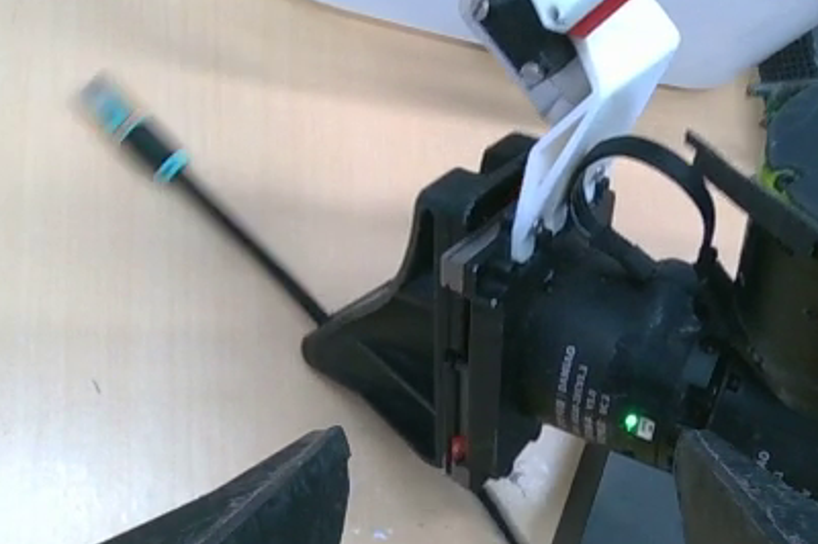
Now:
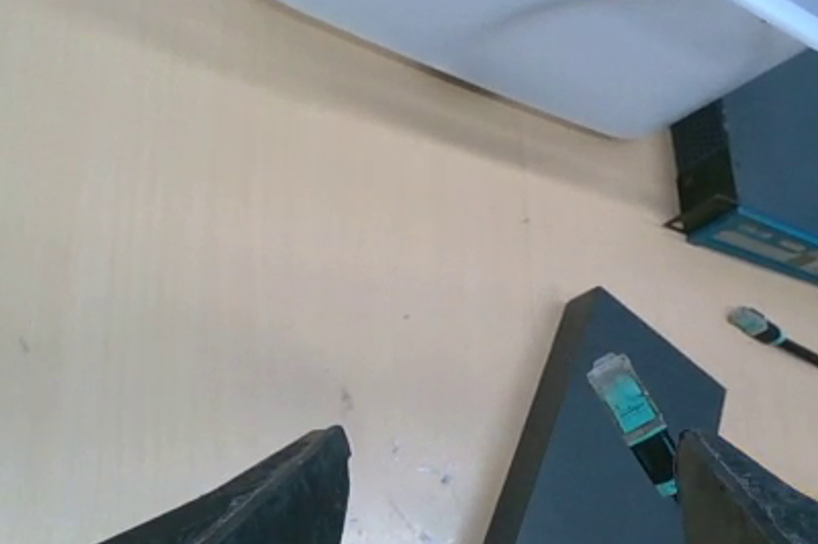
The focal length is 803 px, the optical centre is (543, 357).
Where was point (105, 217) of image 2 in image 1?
[163, 252]
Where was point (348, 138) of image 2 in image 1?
[399, 133]
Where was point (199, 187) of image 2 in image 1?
[251, 208]
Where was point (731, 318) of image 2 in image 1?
out of view
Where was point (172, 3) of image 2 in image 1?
[213, 20]
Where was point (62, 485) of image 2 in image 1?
[141, 514]
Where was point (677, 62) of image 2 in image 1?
[744, 8]
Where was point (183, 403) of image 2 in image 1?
[248, 426]
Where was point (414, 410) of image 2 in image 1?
hidden
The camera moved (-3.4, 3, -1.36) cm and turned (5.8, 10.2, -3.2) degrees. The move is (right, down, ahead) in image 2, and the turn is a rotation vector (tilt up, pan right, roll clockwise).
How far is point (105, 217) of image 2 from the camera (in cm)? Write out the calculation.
Same point in image 1: (163, 252)
Lens distortion: small
Without the rotation = (163, 252) rotated by (-5.8, -10.2, 3.2) degrees = (-20, 300)
Parallax in x = -20 - 105 = -125 px
Pixels from centre = -20 - 543 = -563 px
Depth = (focal length · move right - pixels from centre · move ahead) / parallax = (803 · (-3.4) - (-563) · (-1.36)) / (-125) = (-2730.2 - 765.68) / (-125) = -3495.88 / (-125) = 28.0 cm
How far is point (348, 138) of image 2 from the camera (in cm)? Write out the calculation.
Same point in image 1: (399, 133)
Lens distortion: small
Without the rotation = (399, 133) rotated by (-5.8, -10.2, 3.2) degrees = (261, 198)
Parallax in x = 261 - 348 = -87 px
Pixels from centre = 261 - 543 = -282 px
Depth = (focal length · move right - pixels from centre · move ahead) / parallax = (803 · (-3.4) - (-282) · (-1.36)) / (-87) = (-2730.2 - 383.52) / (-87) = -3113.72 / (-87) = 35.8 cm
